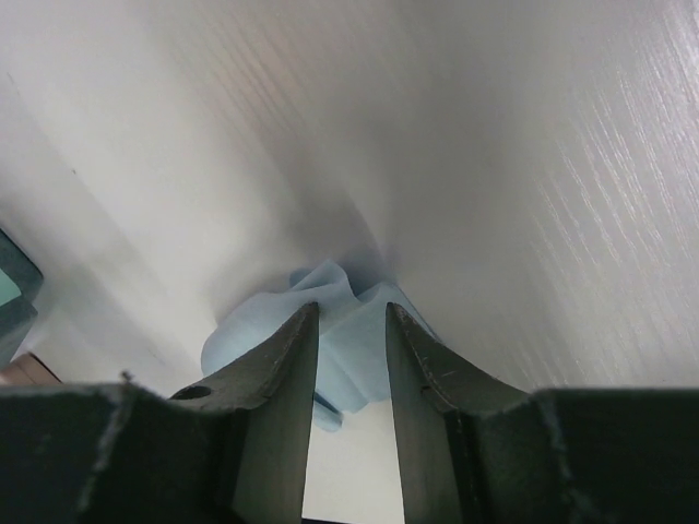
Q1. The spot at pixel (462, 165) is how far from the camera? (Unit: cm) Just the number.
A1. 12.7

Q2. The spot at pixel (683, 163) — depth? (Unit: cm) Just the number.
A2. 10.3

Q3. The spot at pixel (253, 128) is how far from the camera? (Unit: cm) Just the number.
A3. 15.3

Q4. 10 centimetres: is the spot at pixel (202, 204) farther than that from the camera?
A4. Yes.

